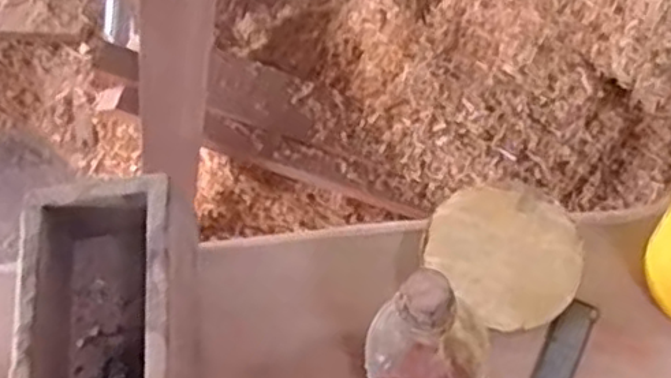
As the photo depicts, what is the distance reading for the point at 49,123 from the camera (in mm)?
1593

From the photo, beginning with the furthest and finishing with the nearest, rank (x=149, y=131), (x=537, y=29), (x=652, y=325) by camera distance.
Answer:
1. (x=537, y=29)
2. (x=149, y=131)
3. (x=652, y=325)

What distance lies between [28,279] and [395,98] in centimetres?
83.5

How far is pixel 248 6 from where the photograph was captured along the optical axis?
158.9cm

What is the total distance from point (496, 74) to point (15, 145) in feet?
3.147

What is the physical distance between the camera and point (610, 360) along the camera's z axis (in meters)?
0.502

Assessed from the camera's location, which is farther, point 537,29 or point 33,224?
point 537,29

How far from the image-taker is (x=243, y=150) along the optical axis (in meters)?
1.235

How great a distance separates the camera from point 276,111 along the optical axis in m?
1.233

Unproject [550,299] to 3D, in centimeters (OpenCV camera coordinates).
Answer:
(13.7, 7.0, 49.1)

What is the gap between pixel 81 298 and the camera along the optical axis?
21.40 inches

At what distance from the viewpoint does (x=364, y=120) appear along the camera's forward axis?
1245 mm

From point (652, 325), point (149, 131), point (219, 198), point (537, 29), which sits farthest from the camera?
point (219, 198)

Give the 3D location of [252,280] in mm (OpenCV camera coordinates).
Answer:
(-56, 64, 548)

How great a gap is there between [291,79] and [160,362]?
2.826ft

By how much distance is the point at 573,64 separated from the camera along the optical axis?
1141mm

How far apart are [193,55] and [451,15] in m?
0.548

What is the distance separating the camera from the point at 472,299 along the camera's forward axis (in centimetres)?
49.7

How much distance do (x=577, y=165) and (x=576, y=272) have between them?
718 mm

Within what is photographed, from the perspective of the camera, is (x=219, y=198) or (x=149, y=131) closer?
(x=149, y=131)

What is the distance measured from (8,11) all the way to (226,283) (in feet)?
4.339

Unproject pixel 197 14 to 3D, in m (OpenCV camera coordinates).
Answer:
(-0.143, -0.182, 0.862)
